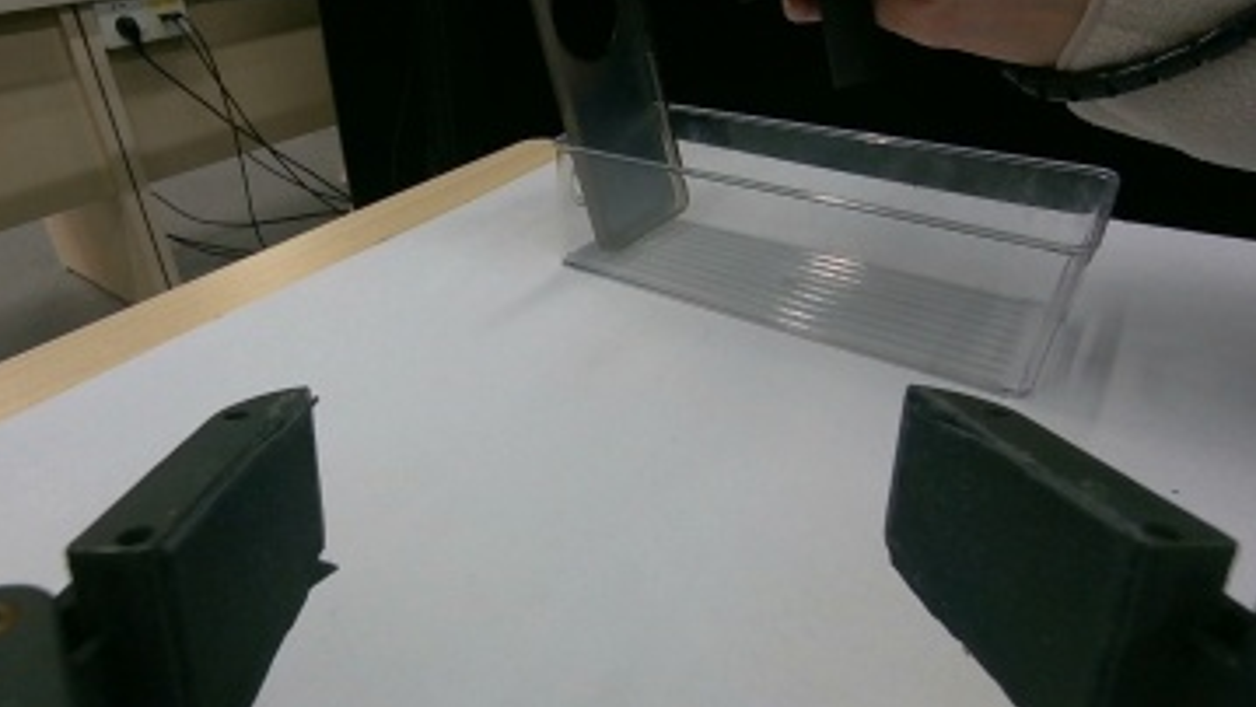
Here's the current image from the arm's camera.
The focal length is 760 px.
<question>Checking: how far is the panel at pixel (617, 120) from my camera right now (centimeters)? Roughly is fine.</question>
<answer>42 centimeters.</answer>
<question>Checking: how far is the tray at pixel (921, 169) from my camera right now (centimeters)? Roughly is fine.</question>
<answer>38 centimeters.</answer>
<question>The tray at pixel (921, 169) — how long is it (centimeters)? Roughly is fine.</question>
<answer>24 centimeters.</answer>
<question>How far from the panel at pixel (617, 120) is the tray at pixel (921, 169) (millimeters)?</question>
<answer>159 millimeters.</answer>
